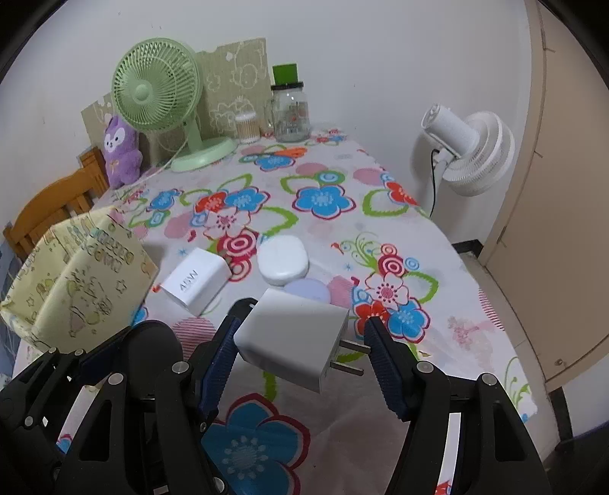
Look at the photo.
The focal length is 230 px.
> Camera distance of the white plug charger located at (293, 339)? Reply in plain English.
The white plug charger located at (293, 339) appears at a camera distance of 98 mm.
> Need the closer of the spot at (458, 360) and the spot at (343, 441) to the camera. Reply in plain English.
Weighing the spot at (458, 360) against the spot at (343, 441) for camera distance, the nearer is the spot at (343, 441).
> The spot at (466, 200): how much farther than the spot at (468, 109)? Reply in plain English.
The depth of the spot at (466, 200) minus the depth of the spot at (468, 109) comes out to 312 mm.
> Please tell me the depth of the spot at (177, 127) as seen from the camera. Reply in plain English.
Along the camera's viewing axis, the spot at (177, 127) is 511 mm out.
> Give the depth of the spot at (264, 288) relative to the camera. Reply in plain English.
Seen from the camera, the spot at (264, 288) lies at a depth of 209 mm.
